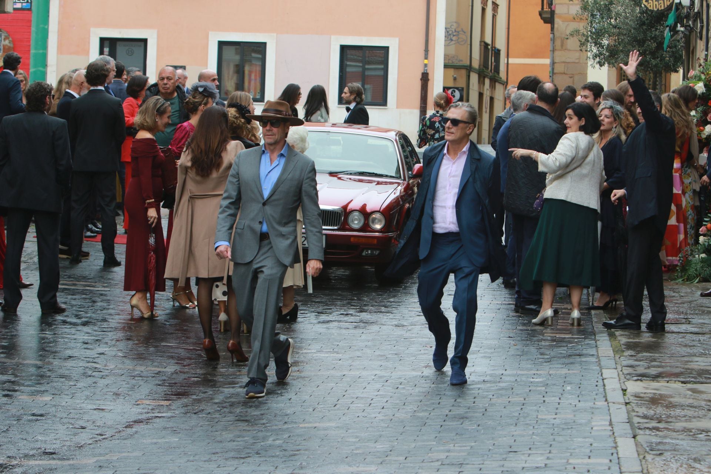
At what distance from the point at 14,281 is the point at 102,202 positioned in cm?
300

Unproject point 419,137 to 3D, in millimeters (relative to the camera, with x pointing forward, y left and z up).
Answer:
(15367, -921, 1439)

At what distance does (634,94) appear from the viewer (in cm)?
817

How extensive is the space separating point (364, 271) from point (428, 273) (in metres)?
5.82

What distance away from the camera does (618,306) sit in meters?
10.4

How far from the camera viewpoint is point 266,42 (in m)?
32.7

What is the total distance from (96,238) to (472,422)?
962cm

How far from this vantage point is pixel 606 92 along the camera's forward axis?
10461 millimetres

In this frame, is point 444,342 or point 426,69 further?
point 426,69

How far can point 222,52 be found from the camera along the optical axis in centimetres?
3312

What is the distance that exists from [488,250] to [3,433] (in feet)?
10.7

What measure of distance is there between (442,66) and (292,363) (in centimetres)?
2547

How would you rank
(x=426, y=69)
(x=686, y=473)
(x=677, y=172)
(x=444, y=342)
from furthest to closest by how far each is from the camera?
(x=426, y=69) > (x=677, y=172) > (x=444, y=342) > (x=686, y=473)

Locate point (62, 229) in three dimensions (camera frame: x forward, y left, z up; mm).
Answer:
(12891, 3549, 92)

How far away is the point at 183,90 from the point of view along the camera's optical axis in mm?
13836

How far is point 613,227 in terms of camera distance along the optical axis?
10.1 metres

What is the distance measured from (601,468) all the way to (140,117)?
5.35 meters

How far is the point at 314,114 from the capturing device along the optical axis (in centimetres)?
1402

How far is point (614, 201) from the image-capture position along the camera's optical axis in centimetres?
912

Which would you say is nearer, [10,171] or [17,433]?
[17,433]

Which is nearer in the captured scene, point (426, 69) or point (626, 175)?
point (626, 175)

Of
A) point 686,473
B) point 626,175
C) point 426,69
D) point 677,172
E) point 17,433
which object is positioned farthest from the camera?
point 426,69

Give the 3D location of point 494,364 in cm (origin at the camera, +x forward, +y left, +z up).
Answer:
(757, -99, -91)
